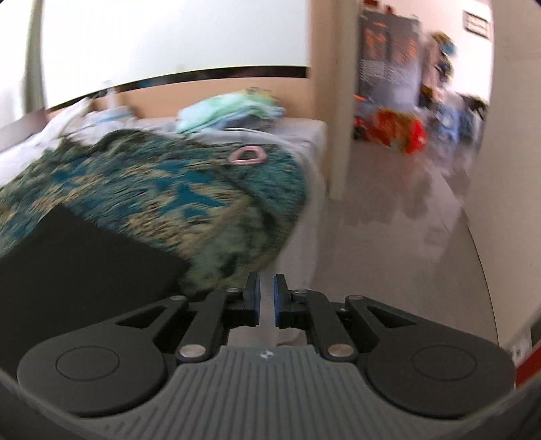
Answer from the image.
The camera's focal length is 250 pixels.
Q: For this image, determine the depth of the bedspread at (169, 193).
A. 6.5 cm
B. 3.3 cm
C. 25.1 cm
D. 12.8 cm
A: C
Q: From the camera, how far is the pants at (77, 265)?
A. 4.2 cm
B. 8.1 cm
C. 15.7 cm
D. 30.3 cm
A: C
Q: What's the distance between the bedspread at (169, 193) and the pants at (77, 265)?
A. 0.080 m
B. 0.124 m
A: B
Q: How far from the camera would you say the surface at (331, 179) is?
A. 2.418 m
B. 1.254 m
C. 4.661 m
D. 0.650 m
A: B
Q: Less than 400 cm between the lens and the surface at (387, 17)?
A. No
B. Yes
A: B
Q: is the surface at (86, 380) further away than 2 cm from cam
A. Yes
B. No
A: A
